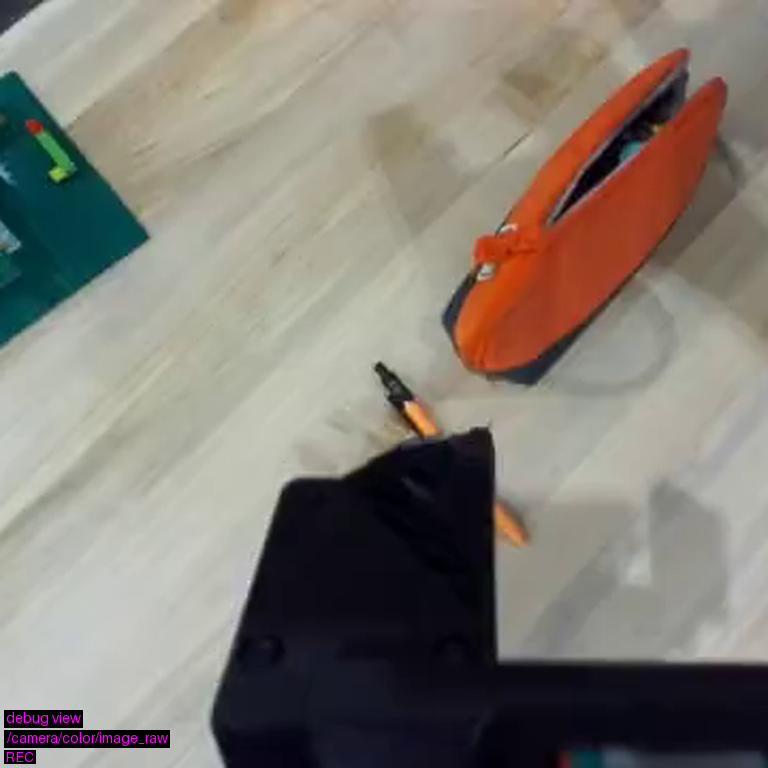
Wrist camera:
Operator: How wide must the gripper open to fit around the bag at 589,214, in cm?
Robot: 8.7
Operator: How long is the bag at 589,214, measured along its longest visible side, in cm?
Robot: 22.2
